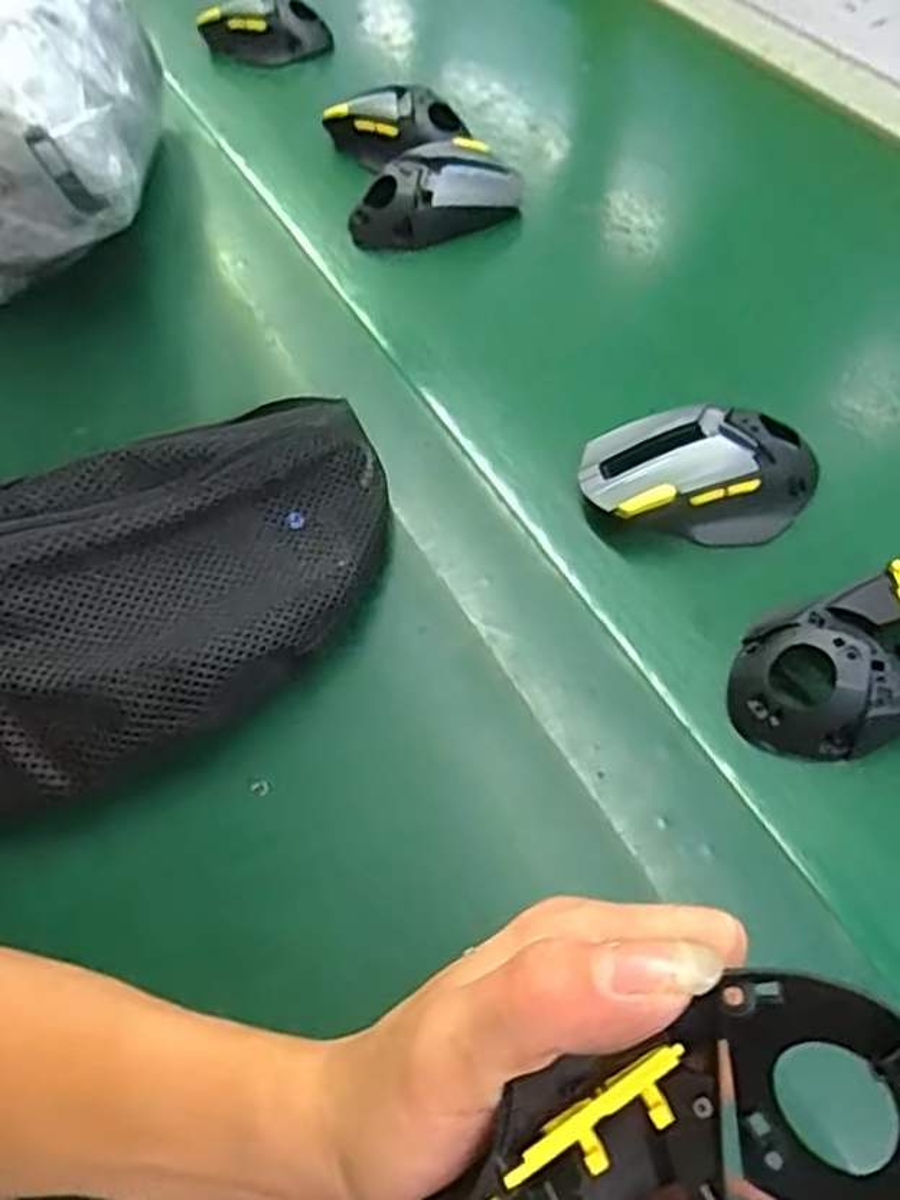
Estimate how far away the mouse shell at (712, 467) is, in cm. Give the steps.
Edges: (580, 458), (815, 493)
Physical span ≈ 11.9 cm
Apparent span = √((815 − 580)² + (493 − 458)²) = 238 px
Focal length ≈ 890 px
Distance from the camera = focal length × physical span / apparent span = 890 × 11.9 / 238 = 44.5 cm
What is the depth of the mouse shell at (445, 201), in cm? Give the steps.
Edges: (348, 232), (520, 175)
Physical span ≈ 12.1 cm
Apparent span = √((520 − 348)² + (232 − 175)²) = 181 px
Distance from the camera = focal length × physical span / apparent span = 890 × 12.1 / 181 = 59.5 cm
